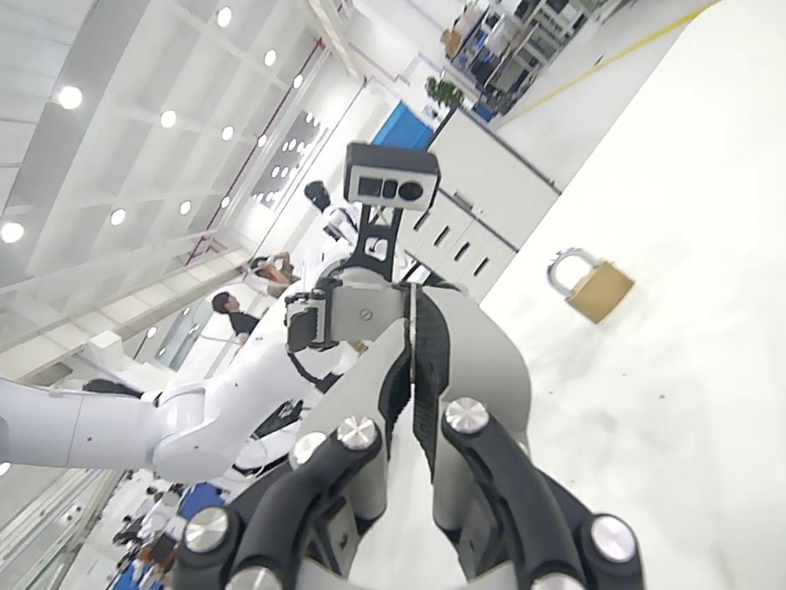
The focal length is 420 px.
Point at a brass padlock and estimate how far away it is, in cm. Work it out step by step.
Location: (594, 286)
Edges: (567, 304), (603, 259)
Span in pixels = sqrt((603 - 567)^2 + (304 - 259)^2) = 58 px
Physical span ≈ 4.3 cm
Distance from the camera = focal length * physical span / span in pixels = 420 * 4.3 / 58 = 31.1 cm
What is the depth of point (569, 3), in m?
4.91
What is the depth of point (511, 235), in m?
2.26
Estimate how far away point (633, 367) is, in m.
0.27
